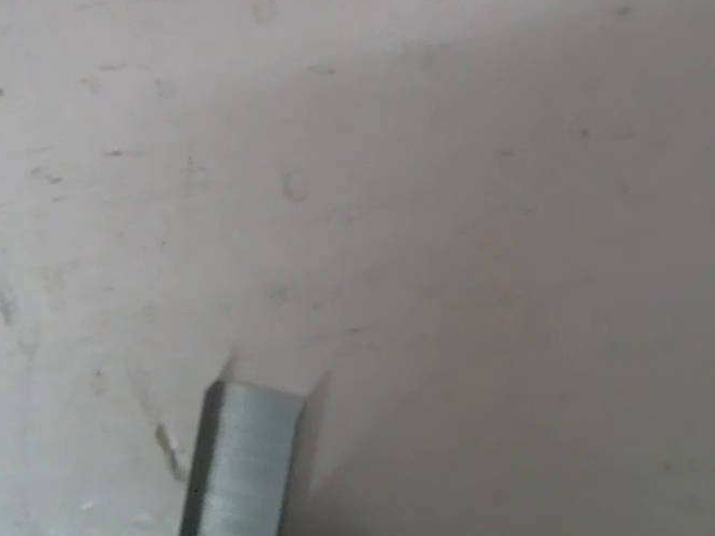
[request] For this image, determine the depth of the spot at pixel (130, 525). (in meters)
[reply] approximately 0.104 meters
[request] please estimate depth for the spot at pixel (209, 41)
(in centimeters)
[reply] approximately 9.5 centimeters
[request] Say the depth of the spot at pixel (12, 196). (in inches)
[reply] approximately 3.9 inches
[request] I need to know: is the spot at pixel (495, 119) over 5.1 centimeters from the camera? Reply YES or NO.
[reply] YES
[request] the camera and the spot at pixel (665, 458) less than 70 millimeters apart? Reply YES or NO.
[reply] NO
